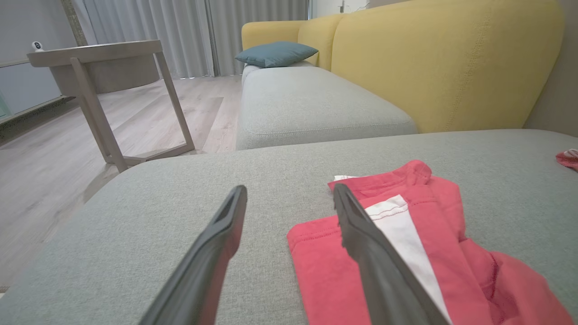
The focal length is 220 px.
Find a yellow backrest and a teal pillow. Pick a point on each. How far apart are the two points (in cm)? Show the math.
Yellow backrest: pixel (452, 57), depth ≈ 57.9 cm
Teal pillow: pixel (276, 54), depth ≈ 156.4 cm
Difference in the image plane ≈ 75.1 cm
Depth difference = 156.4 - 57.9 = 98.5 cm
Straight-line distance = √(difference in the image plane² + depth difference²) = √(75.1² + 98.5²) = 123.9 cm
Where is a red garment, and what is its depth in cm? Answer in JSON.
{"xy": [490, 290], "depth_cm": 15.5}
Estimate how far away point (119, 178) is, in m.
0.400
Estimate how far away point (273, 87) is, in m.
0.945
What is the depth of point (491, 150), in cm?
39.7
